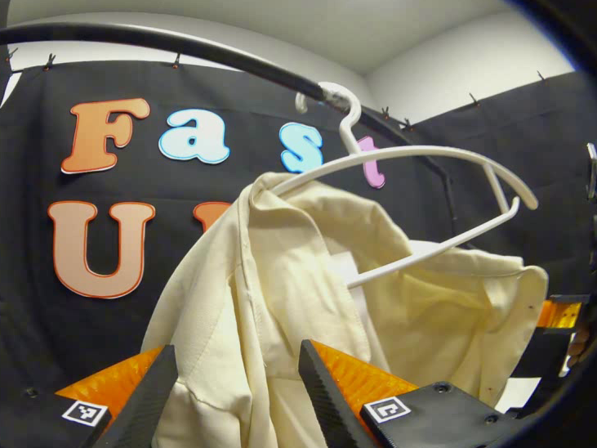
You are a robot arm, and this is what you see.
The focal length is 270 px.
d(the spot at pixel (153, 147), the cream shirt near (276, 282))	76 cm
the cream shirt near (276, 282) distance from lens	16 cm
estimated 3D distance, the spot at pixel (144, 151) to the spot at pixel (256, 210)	72 cm
